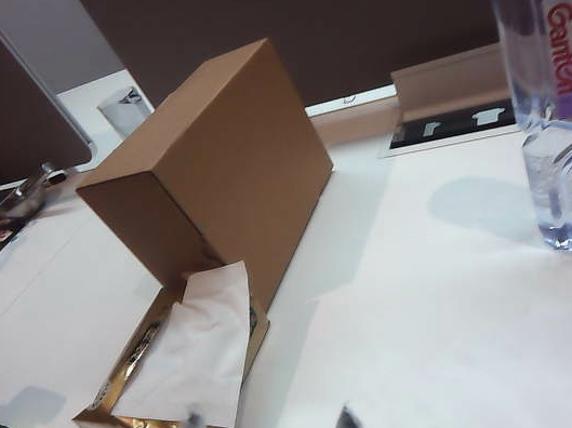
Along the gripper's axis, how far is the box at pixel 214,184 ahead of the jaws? The gripper's remaining advance to be level with the box at pixel 214,184 is 30.4 centimeters.
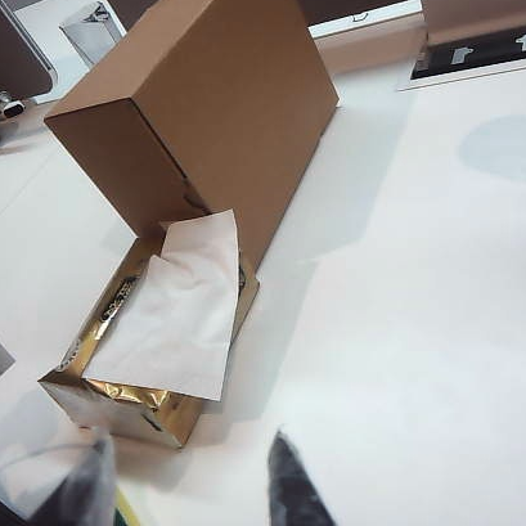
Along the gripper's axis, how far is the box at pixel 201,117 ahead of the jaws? The gripper's remaining advance to be level with the box at pixel 201,117 is 32.1 centimeters.
